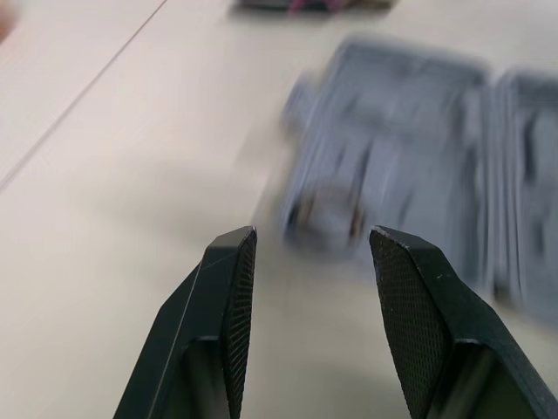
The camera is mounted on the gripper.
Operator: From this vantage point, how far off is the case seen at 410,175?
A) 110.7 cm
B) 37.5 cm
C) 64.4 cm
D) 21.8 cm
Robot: D
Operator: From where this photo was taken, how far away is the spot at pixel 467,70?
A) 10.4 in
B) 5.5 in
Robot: A
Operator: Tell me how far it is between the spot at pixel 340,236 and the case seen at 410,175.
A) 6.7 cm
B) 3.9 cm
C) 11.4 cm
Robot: A
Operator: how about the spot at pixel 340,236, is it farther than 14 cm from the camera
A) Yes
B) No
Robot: A
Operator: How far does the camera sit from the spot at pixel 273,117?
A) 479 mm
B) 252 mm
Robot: B
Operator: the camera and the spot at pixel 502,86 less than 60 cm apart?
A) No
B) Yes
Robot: B
